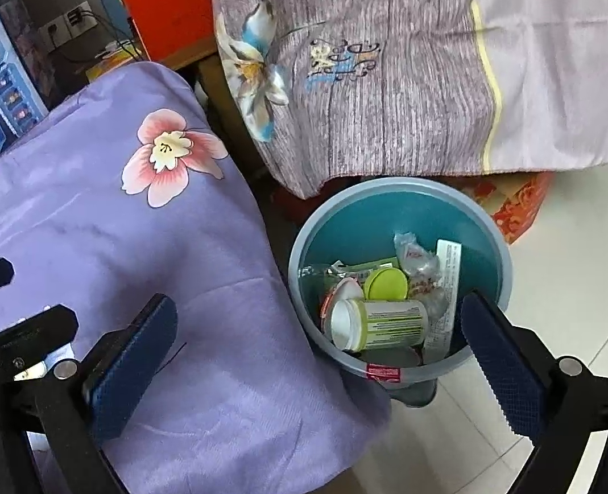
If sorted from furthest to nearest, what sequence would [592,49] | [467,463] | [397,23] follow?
[467,463] > [397,23] > [592,49]

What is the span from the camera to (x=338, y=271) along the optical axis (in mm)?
396

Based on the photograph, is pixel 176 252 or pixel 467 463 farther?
pixel 467 463

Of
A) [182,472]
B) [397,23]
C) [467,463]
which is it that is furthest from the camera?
[467,463]

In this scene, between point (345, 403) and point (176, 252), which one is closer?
point (345, 403)

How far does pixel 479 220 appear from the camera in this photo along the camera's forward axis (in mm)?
355

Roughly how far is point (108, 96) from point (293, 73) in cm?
33.1

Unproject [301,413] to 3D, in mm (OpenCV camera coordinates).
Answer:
(-3, 120, 231)

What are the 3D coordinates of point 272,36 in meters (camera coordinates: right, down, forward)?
(-0.059, -0.361, 0.524)

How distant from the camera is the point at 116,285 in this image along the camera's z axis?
0.31 meters

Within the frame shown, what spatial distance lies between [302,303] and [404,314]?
10.0cm

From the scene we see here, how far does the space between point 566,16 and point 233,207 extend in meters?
0.52

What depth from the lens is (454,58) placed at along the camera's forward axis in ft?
1.40

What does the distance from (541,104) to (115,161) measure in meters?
0.64

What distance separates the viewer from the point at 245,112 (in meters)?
0.59

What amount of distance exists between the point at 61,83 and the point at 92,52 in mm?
232

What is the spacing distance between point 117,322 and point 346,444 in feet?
0.73

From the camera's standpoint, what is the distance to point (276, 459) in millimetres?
221

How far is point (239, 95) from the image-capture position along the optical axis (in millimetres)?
577

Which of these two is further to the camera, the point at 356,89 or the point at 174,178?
the point at 356,89

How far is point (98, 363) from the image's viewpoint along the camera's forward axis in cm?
7.4

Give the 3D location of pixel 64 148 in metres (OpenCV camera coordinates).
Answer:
(-0.411, -0.149, 0.477)

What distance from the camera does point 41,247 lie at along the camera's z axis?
0.38 meters
